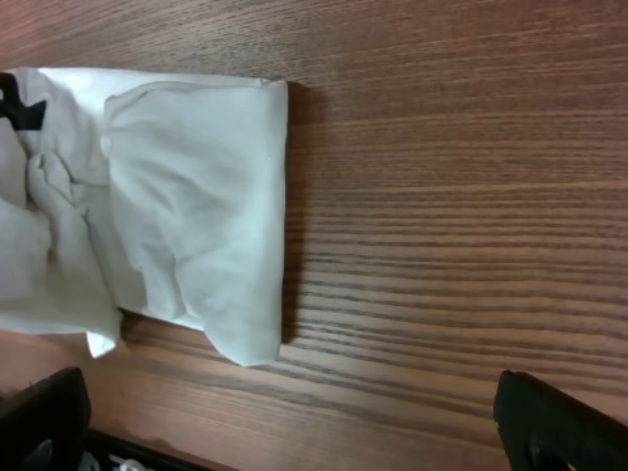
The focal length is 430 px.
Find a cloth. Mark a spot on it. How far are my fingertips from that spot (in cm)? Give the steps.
Where the fingertips would meet: pixel (299, 390), depth ≈ 9.5 cm
Cloth: pixel (85, 181), depth ≈ 28.9 cm
Forward = object depth − fingertip depth = 28.9 − 9.5 = 19.4 cm
Right of the fingertips ≈ -14.7 cm
Down from the fingertips ≈ -7.1 cm
Straight-line distance = √(forward² + right² + down²) = √(19.4² + (-14.7)² + (-7.1)²) = 25.4 cm
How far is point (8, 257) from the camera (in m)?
0.252
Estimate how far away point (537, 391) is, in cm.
8.1
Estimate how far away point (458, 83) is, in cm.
19.5
